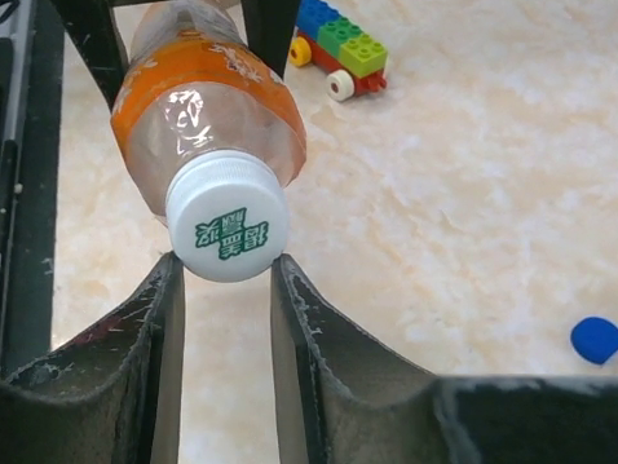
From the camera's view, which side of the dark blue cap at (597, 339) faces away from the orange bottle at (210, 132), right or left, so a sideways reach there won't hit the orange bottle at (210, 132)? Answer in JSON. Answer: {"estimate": "right"}
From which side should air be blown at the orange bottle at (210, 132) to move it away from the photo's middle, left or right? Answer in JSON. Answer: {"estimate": "right"}
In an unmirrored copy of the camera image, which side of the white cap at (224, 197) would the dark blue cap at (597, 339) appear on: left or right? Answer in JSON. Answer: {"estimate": "right"}
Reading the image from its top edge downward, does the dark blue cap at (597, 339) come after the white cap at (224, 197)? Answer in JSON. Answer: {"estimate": "yes"}
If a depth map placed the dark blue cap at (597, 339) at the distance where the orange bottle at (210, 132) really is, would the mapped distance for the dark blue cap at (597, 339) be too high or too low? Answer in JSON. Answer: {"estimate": "too low"}
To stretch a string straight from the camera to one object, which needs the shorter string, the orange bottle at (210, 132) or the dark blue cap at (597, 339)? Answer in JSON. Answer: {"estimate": "the orange bottle"}
